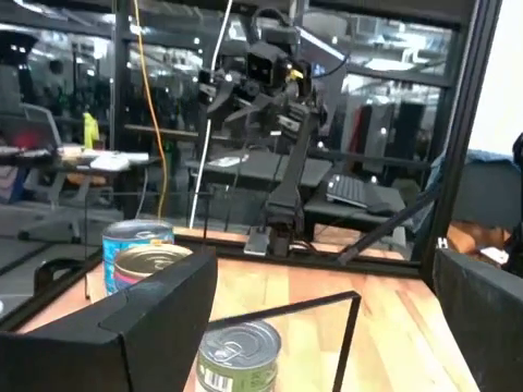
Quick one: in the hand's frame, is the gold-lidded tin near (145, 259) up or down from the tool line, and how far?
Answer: 140 millimeters down.
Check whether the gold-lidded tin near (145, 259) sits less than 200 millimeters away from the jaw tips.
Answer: No.
